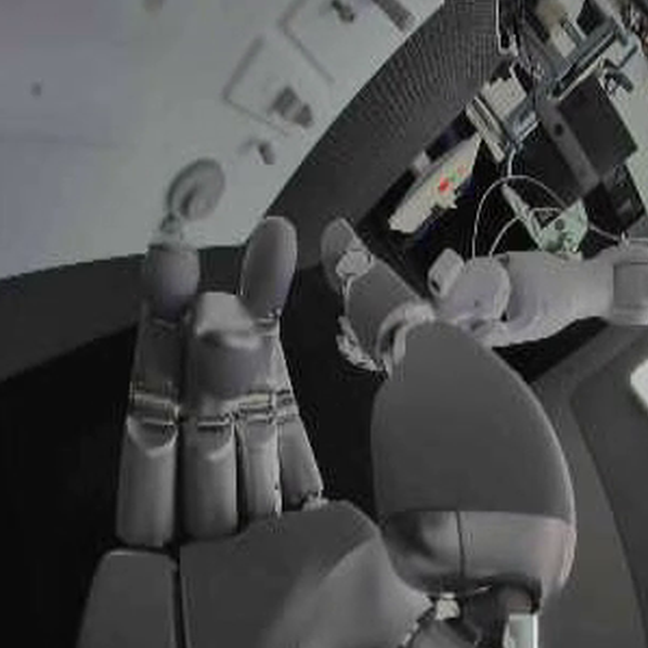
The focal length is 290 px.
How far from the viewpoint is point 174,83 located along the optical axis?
162 mm

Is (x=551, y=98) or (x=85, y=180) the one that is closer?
(x=85, y=180)

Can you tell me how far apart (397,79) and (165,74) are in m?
0.315

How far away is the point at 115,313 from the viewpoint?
1.020ft

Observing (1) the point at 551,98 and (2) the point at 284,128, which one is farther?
(1) the point at 551,98

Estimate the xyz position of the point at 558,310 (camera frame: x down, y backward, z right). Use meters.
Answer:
(-0.018, -0.343, 0.342)

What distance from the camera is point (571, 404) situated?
2063 millimetres

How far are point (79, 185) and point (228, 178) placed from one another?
0.518 ft

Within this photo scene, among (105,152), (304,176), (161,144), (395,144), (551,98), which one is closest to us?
(105,152)

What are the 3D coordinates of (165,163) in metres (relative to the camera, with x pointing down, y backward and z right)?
(-0.110, -0.213, -0.135)

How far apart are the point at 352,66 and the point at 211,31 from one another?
0.559ft

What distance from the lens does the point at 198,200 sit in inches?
9.78

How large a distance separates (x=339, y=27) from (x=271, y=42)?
0.224 feet

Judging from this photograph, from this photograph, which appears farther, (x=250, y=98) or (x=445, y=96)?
(x=445, y=96)

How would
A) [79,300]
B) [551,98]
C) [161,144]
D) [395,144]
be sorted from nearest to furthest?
[161,144] → [79,300] → [395,144] → [551,98]

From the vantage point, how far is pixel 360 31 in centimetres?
22.9

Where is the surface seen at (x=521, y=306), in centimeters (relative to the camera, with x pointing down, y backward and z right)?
(-2.2, -36.0, 28.3)

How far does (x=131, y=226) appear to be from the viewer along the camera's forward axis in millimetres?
232

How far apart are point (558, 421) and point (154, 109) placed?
10.145 ft

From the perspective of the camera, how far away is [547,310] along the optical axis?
34.6 cm

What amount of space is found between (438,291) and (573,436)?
2.617 meters

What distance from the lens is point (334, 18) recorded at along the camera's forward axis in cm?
19.8

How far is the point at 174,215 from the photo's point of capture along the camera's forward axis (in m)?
0.255
